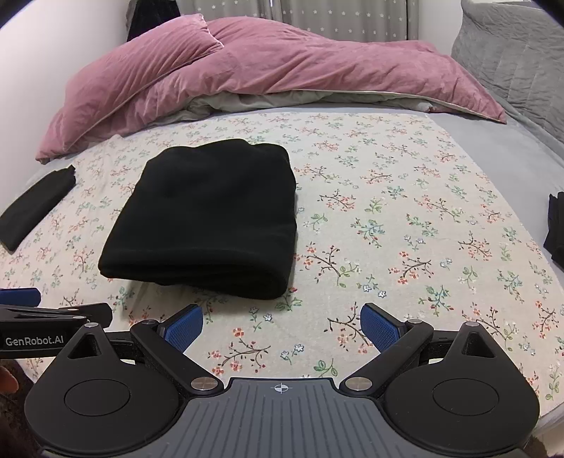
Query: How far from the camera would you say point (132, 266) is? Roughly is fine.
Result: Looks like 23 cm.
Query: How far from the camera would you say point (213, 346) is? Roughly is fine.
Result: Looks like 21 cm.
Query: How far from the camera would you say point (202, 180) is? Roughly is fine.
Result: Looks like 32 cm.
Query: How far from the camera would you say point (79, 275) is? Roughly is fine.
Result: Looks like 28 cm.
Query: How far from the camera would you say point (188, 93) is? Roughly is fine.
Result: Looks like 64 cm.
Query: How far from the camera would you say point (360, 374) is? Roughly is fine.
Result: Looks like 6 cm.
